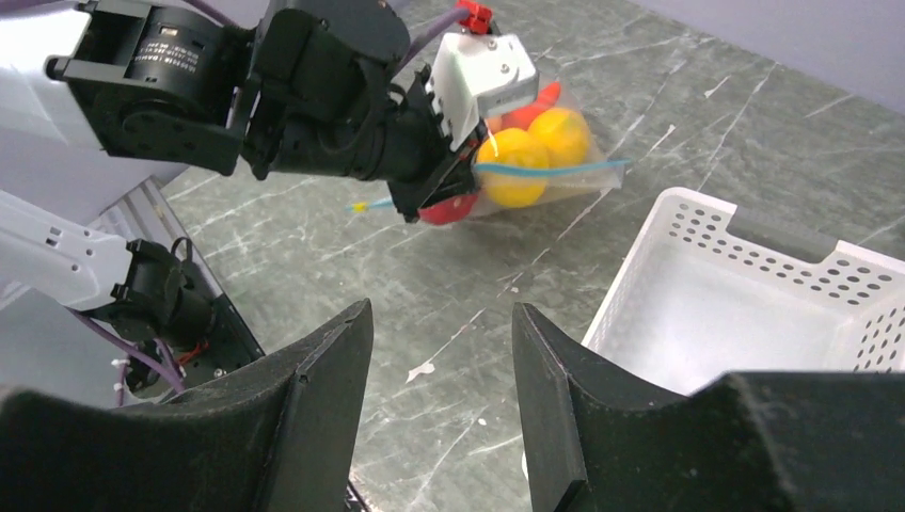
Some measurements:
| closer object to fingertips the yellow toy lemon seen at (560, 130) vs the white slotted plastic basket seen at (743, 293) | the yellow toy lemon |
